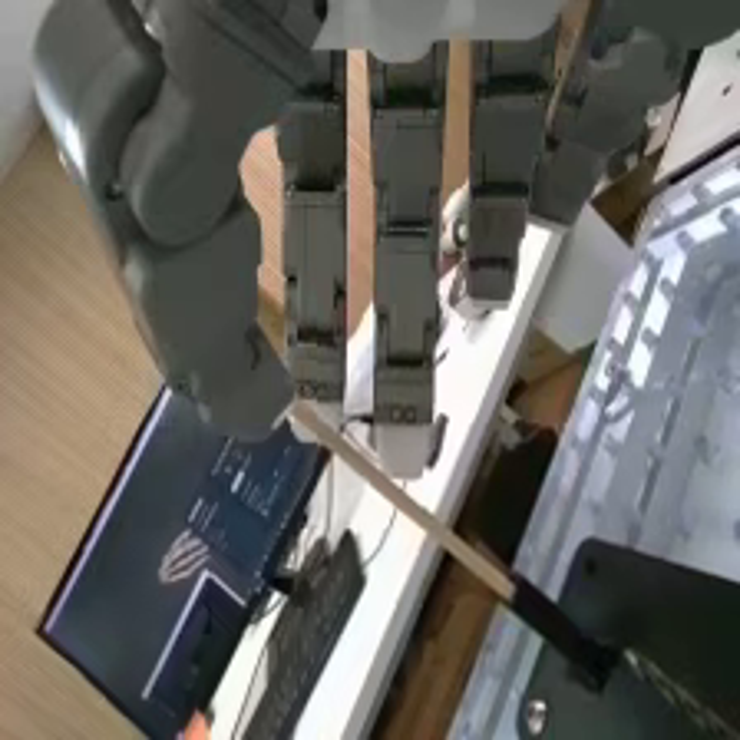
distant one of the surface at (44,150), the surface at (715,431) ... The surface at (44,150).
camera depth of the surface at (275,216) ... 2.53 m.
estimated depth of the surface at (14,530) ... 2.27 m.
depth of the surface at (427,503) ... 0.58 m.
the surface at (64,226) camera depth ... 2.42 m.
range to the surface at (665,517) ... 0.19 m.
